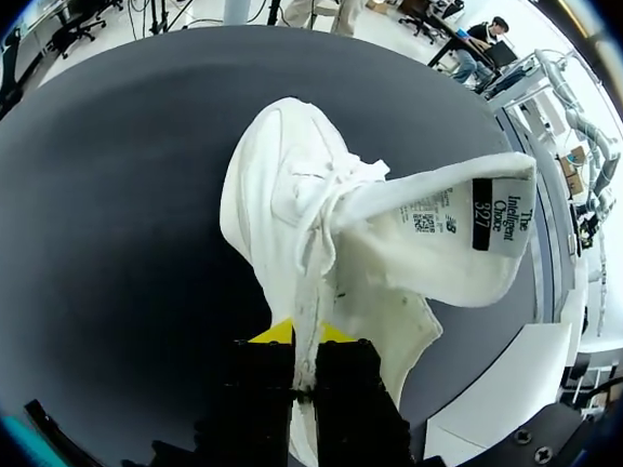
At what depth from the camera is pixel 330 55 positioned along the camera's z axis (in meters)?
0.293

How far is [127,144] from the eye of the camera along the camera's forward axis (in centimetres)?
17.4

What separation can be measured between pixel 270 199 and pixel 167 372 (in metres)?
0.181

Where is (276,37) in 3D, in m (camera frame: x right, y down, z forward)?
(-0.055, -0.326, 0.271)

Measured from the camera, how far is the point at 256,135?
0.447 ft

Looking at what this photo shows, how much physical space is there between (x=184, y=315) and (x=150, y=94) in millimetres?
261

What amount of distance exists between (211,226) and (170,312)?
87mm

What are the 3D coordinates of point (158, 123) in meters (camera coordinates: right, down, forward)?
(-0.168, -0.122, 0.189)

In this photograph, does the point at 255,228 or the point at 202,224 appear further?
the point at 202,224

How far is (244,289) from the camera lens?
18.7 centimetres

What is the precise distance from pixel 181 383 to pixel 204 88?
321 millimetres

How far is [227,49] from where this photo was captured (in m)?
0.238

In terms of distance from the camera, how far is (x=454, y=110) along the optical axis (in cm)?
38.5

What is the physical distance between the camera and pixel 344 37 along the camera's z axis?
32.7 centimetres

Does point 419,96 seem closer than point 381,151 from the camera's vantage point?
No

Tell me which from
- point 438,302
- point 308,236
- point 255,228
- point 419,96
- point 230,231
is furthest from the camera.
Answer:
point 419,96

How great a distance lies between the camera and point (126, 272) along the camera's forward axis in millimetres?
154

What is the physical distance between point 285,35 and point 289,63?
9.6cm

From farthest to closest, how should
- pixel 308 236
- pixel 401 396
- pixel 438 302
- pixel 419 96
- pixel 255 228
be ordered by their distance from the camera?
pixel 419 96 > pixel 438 302 > pixel 401 396 > pixel 255 228 > pixel 308 236

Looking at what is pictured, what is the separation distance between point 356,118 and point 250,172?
0.205 metres

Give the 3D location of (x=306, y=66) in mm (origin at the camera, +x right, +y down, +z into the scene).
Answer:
(-5, -244, 269)

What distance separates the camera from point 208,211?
0.191 metres
